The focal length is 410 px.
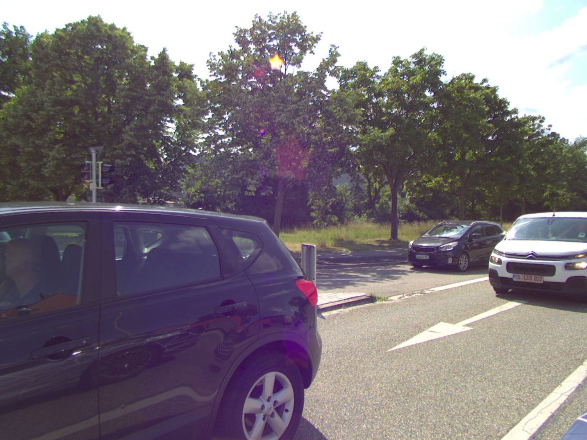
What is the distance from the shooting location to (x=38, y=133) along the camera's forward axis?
19756 mm

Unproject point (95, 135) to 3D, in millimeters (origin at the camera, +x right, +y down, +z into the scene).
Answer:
(-9981, -4091, 19771)

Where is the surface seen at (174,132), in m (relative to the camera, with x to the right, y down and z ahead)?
(-7.51, -5.30, 25.20)

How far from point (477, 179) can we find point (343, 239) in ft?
38.4

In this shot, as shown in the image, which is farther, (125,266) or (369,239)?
(369,239)

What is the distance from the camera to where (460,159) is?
3080 centimetres

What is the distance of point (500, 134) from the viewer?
3210 cm

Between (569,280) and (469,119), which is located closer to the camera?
(569,280)

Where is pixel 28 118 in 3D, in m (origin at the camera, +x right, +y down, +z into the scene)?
(-13.49, -4.96, 19.75)

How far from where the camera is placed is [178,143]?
22.9m

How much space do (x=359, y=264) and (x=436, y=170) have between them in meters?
20.3

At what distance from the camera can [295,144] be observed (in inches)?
797

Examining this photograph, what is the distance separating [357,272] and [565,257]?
5.62m

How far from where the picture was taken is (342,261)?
48.3ft

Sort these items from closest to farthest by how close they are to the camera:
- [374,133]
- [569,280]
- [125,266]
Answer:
[125,266]
[569,280]
[374,133]

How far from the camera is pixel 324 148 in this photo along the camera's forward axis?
60.4ft

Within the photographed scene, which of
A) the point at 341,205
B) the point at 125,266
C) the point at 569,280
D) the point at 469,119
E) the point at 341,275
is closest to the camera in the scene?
the point at 125,266

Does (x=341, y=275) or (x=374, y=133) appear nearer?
(x=341, y=275)

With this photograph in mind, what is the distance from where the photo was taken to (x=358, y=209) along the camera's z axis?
5690 cm

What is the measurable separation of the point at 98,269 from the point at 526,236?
10203mm

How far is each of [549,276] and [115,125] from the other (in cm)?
1943

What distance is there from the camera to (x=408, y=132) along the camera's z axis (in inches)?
938

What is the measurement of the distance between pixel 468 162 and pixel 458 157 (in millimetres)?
1091
